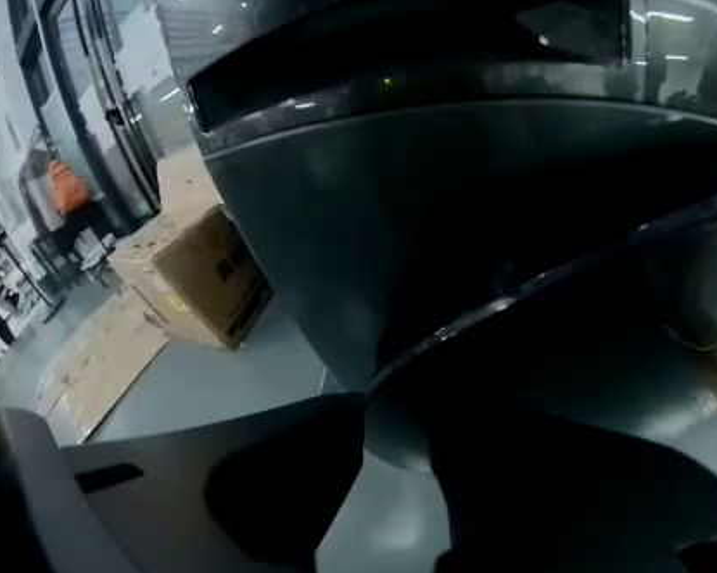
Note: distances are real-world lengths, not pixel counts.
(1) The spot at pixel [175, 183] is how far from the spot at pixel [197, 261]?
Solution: 488 mm
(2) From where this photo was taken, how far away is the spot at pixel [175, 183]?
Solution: 1039 mm
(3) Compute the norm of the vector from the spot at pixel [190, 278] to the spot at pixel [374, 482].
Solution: 841 mm
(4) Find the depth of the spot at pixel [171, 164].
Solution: 1016 mm
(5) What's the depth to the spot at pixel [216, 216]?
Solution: 922 mm
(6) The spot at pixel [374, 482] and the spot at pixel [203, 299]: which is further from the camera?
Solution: the spot at pixel [203, 299]
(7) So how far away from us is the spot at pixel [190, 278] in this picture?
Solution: 851 mm
